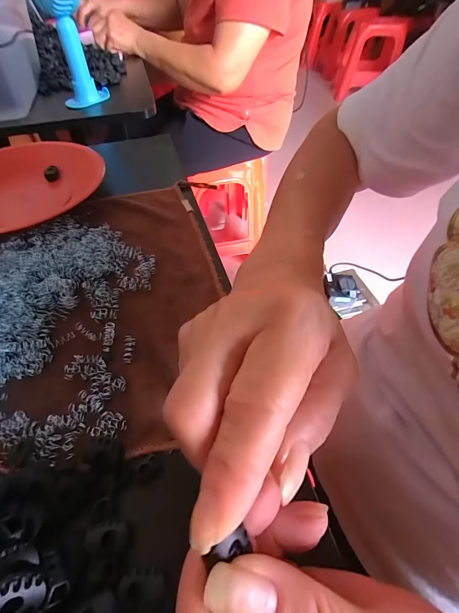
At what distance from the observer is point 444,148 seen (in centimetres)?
23.2

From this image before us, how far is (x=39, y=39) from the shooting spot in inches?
22.95

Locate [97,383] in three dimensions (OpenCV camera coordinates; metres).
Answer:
(-0.091, 0.052, 0.196)

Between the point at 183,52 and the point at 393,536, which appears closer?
the point at 393,536

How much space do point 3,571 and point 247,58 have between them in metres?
0.882

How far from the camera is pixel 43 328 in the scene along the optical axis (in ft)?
0.714

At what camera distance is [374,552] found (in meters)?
0.273

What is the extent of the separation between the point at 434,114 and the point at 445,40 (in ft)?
0.144

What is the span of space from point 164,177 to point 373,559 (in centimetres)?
55.3

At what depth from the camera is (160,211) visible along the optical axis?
1.024 ft

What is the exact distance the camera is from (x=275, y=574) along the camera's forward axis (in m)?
0.095

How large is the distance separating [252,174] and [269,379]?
1.022 m

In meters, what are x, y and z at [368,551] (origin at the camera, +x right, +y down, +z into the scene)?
(0.114, 0.206, 0.277)

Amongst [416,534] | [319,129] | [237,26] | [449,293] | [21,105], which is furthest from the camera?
[237,26]

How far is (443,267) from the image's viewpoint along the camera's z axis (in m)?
0.206

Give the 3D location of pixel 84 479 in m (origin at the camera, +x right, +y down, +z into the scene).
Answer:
(-0.082, 0.096, 0.162)

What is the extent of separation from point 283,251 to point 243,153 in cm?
80.4

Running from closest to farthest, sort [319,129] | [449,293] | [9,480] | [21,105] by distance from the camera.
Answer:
[9,480]
[449,293]
[319,129]
[21,105]

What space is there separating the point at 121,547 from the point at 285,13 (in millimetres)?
943

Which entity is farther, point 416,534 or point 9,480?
point 416,534

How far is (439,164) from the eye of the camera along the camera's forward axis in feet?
0.796

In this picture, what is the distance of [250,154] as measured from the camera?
89.0 cm
